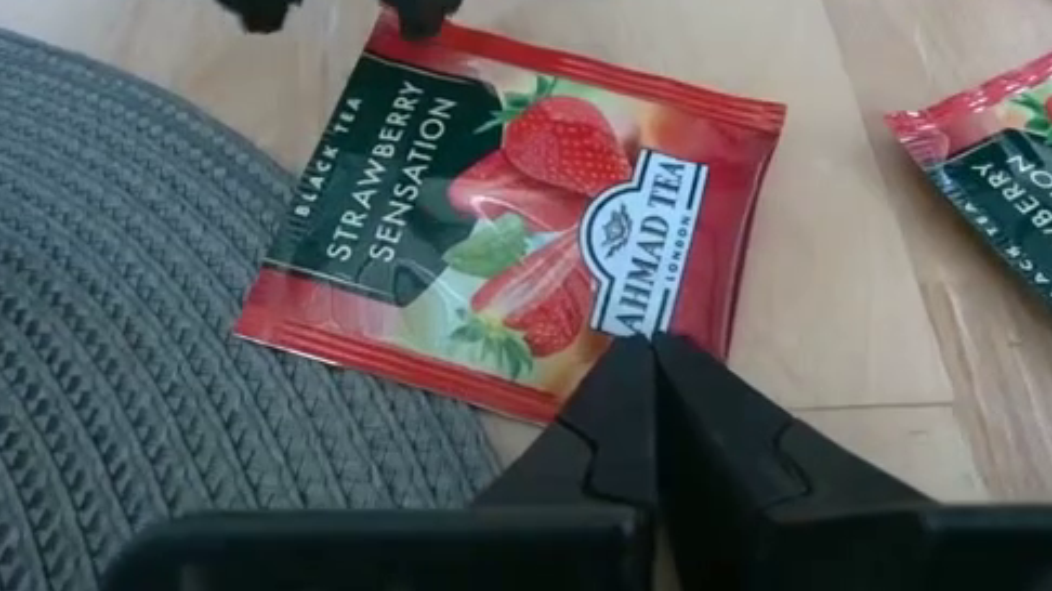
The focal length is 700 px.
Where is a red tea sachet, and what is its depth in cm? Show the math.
Location: (516, 221)
Edges: (302, 175), (737, 282)
Size in pixels = √((737 − 302)² + (282 − 175)²) = 448 px
Physical size ≈ 7.8 cm
Depth = focal length × physical size / size in pixels = 700 × 7.8 / 448 = 12.2 cm
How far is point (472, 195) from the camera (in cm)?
12.2
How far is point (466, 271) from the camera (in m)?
0.12
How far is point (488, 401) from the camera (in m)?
0.11
